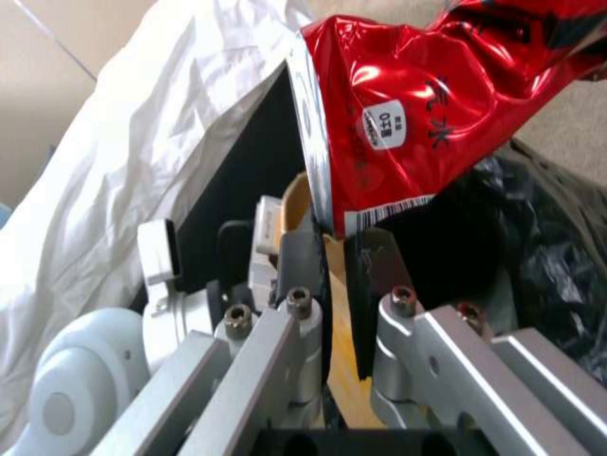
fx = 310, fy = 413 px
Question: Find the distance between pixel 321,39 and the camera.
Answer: approximately 9.7 centimetres

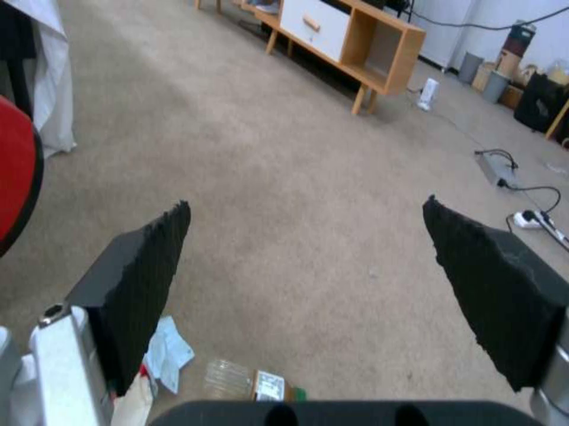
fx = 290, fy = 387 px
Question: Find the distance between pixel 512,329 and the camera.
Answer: approximately 7.7 centimetres

